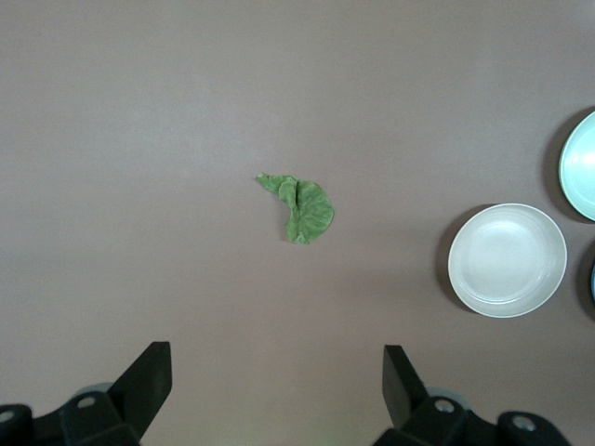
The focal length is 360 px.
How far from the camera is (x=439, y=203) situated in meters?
0.611

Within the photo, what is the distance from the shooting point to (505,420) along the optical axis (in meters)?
0.098

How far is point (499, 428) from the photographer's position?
0.319 ft

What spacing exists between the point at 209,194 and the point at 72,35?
1.118ft

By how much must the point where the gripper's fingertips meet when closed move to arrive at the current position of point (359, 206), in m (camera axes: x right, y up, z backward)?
(0.111, 0.097, -0.451)

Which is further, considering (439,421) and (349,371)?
(349,371)

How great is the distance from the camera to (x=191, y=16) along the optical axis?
580 mm

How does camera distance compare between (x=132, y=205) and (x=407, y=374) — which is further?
(x=132, y=205)

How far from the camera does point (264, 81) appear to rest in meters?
0.591

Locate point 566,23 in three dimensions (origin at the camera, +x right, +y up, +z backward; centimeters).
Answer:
(42.1, 32.2, -56.7)

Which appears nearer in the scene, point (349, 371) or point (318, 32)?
point (318, 32)

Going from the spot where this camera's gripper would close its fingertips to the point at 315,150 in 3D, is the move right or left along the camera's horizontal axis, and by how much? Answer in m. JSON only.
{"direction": "right", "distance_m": 0.036}

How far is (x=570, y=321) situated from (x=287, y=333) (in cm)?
50.1

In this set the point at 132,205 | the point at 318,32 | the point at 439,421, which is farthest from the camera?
the point at 132,205

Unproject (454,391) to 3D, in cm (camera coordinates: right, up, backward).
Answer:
(28.1, -30.1, -65.4)

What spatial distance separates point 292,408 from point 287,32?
657 mm

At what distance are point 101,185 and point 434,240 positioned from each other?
0.583 metres

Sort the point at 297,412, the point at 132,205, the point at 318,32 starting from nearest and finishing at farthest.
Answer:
the point at 318,32 < the point at 132,205 < the point at 297,412

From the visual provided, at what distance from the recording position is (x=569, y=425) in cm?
65.7

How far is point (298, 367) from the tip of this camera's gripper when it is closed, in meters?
0.527

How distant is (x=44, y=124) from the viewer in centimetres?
60.8

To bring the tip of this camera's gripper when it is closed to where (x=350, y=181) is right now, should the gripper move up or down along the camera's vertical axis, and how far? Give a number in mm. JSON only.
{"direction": "up", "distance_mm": 139}

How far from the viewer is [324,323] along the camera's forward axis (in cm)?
64.3

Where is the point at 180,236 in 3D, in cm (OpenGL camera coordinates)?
(-20.9, -1.7, -62.8)

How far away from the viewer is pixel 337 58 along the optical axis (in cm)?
58.3

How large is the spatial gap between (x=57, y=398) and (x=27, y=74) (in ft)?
1.912

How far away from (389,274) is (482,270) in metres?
0.159
